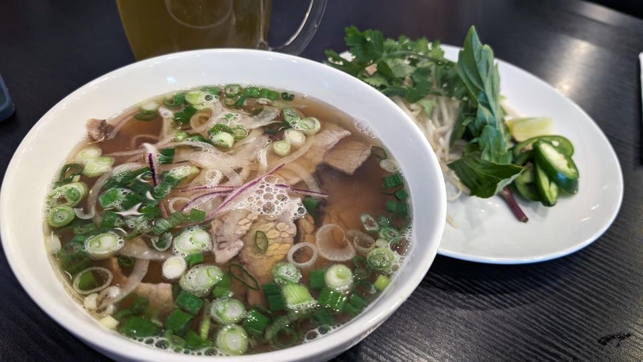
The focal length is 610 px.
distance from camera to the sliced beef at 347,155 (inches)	12.6
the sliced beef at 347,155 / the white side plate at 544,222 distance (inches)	5.9
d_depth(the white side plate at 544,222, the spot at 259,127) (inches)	2.2
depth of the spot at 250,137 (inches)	12.7
